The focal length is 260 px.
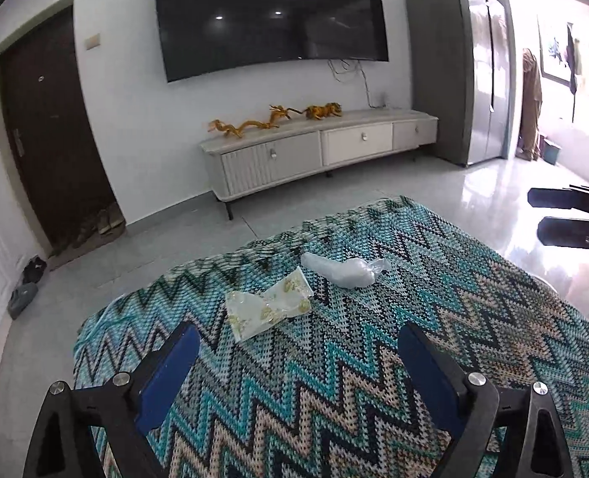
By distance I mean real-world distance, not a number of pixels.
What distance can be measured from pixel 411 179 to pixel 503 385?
1.653 meters

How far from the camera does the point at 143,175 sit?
4.227ft

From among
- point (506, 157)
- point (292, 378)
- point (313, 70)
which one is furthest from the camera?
point (506, 157)

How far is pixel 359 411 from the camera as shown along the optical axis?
0.175 metres

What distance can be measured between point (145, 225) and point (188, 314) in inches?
55.98

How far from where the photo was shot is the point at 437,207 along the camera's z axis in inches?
50.86

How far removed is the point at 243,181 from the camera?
51.57 inches

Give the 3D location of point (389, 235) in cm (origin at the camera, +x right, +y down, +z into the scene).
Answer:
(13.9, -0.7, 36.2)

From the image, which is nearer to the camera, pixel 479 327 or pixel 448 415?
pixel 448 415

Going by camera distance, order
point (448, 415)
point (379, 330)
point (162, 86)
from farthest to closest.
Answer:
1. point (162, 86)
2. point (379, 330)
3. point (448, 415)

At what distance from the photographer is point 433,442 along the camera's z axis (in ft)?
0.451

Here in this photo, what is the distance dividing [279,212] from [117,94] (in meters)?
1.154

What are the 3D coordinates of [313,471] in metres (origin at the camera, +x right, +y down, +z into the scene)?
(0.014, 0.175, 0.136)

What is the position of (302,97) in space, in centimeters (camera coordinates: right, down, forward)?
(4.8, -91.3, 149.5)

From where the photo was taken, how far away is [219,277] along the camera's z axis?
31.3cm

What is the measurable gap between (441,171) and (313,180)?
1.009 metres

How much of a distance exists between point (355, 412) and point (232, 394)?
111 mm

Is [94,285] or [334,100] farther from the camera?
[334,100]

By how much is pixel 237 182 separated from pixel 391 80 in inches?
60.87

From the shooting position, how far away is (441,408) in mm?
61

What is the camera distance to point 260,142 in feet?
4.084

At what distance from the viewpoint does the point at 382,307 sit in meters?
0.263

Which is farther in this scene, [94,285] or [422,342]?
[94,285]
